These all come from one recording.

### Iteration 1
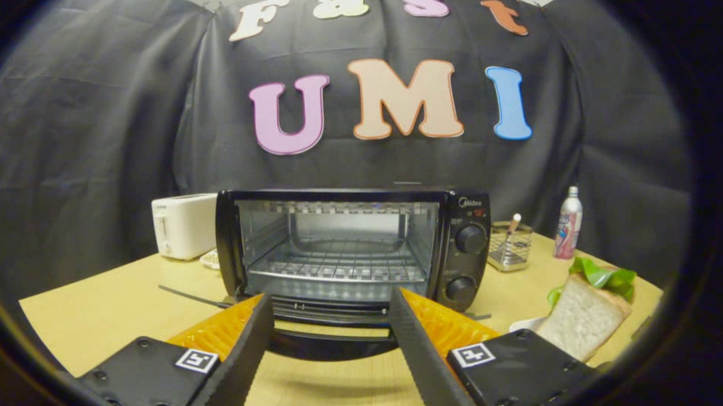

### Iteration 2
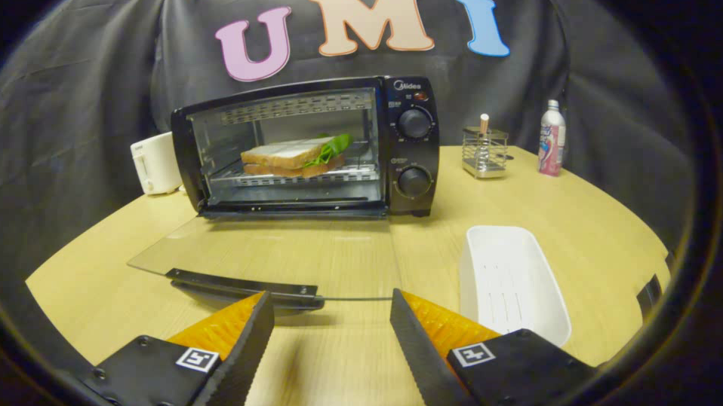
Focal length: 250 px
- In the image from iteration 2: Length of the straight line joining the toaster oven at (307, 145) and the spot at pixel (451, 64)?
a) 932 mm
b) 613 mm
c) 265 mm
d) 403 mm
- b) 613 mm
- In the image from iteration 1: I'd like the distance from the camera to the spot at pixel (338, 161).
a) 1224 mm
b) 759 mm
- b) 759 mm
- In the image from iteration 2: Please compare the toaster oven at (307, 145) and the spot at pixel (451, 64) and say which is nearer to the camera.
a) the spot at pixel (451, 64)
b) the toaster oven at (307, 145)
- b) the toaster oven at (307, 145)
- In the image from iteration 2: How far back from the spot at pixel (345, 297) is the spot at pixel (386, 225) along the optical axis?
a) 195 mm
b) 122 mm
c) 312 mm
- b) 122 mm
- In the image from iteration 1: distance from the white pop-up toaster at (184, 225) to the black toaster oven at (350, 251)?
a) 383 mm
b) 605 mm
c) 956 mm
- a) 383 mm
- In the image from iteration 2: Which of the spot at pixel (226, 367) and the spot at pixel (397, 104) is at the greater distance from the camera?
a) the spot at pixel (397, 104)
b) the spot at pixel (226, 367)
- a) the spot at pixel (397, 104)
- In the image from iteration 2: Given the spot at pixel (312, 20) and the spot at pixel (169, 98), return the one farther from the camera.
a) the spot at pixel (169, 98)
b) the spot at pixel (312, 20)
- a) the spot at pixel (169, 98)
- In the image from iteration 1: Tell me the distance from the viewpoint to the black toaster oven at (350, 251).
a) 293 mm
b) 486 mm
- b) 486 mm
